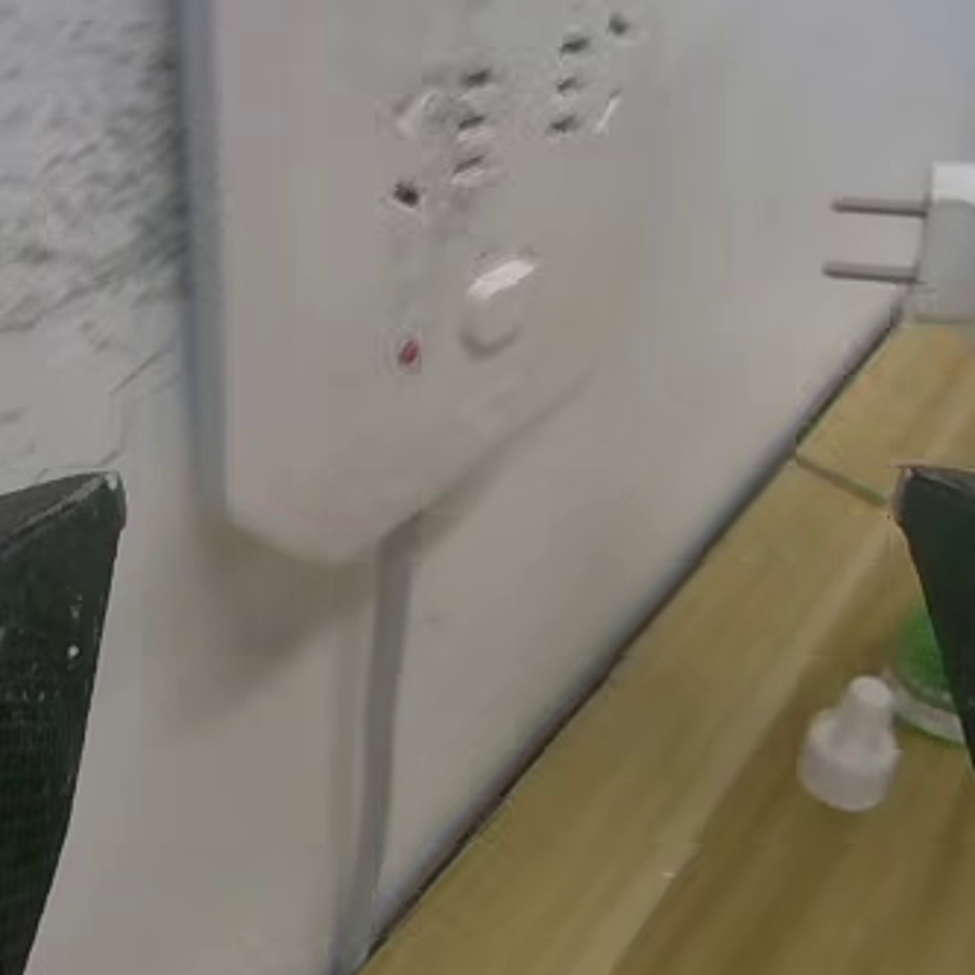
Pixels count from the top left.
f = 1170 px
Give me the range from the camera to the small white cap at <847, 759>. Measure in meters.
roughly 0.351m
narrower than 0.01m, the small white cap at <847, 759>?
no
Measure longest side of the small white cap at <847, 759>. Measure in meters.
roughly 0.040m
